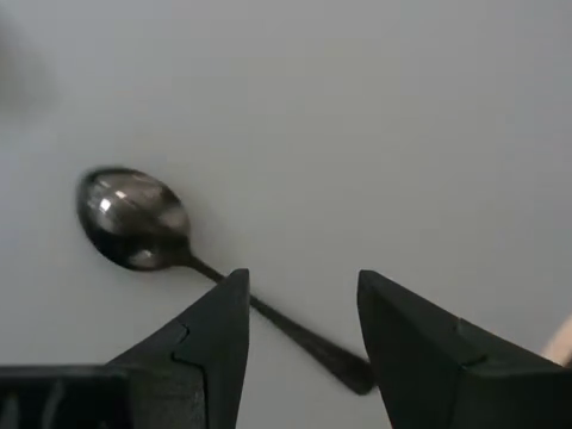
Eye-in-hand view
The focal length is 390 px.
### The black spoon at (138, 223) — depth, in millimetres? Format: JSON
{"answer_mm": 161}

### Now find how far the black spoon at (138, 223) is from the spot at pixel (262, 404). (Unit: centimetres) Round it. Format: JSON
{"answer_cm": 11}

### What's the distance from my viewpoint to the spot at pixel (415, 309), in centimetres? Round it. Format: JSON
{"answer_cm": 8}

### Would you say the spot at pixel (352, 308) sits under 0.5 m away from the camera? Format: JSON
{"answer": true}

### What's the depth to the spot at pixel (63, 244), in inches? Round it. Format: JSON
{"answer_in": 6}

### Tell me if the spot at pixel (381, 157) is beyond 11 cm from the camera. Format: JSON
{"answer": true}

